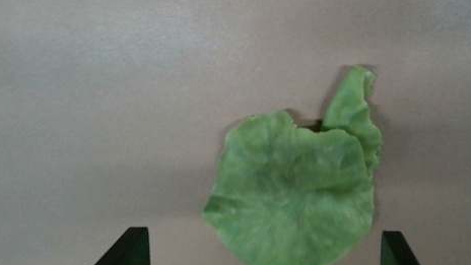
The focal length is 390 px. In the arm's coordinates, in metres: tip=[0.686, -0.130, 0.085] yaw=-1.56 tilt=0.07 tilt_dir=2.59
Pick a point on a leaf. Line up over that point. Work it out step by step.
Leaf: at (290, 203)
Spot straight below the gripper: (279, 180)
Error right in the picture ≈ 0.007 m
Error up in the picture ≈ -0.016 m
Picture right, in the arm's axes = (cos(yaw), sin(yaw)) = (cos(-1.56), sin(-1.56)) = (0.011, -1.000)
Picture up, in the arm's axes = (-sin(yaw), cos(yaw)) = (1.000, 0.011)
Move = error right × picture right + error up × picture up = 0.007 × (0.011, -1.000) + (-0.016) × (1.000, 0.011) = (-0.016, -0.007) m
Goal = tip + move = (0.686, -0.130) + (-0.016, -0.007) = (0.670, -0.137) m
Distance to move = √((-0.016)² + (-0.007)²) = 0.017 m
Lined up to begin with (within 0.02 m)? 0.017 < 0.02, so yes
